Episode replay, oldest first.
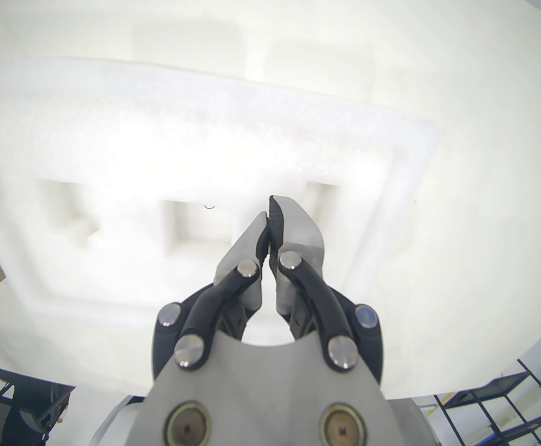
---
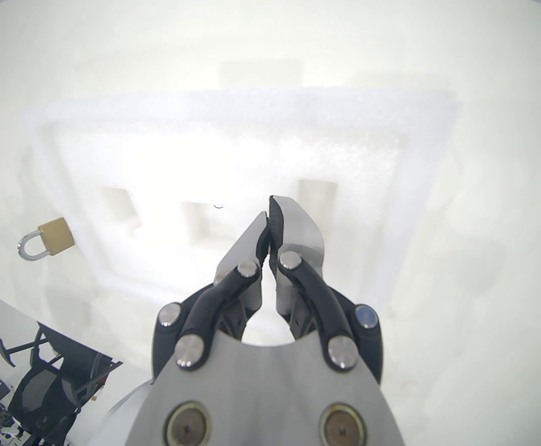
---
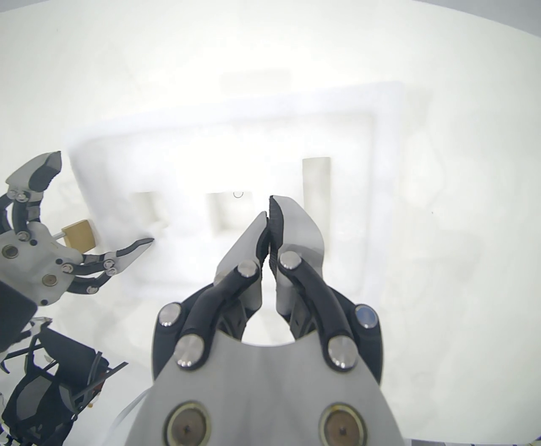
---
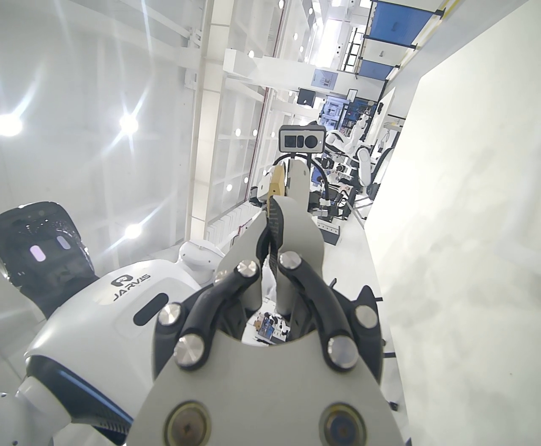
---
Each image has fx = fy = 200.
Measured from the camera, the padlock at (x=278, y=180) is 18 cm away.
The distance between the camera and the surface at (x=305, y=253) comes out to 10 cm.
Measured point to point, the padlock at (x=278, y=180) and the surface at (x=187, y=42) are 434 cm apart.
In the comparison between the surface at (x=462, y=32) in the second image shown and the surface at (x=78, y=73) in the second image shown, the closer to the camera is the surface at (x=462, y=32) in the second image shown.
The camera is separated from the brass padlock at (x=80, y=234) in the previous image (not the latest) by 27 cm.
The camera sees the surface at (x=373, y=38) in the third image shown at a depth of 15 cm.
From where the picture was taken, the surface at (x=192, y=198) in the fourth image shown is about 435 cm away.
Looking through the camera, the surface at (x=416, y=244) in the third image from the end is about 18 cm away.
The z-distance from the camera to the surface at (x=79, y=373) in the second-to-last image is 99 cm.
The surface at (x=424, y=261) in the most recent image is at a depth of 37 cm.
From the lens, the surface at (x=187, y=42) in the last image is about 318 cm away.
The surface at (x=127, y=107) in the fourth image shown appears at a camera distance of 274 cm.
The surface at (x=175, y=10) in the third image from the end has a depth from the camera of 15 cm.
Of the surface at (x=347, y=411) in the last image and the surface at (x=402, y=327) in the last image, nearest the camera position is the surface at (x=347, y=411) in the last image.
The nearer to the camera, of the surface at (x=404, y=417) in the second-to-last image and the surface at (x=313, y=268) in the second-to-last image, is the surface at (x=313, y=268) in the second-to-last image.
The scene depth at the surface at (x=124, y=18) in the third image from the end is 16 cm.
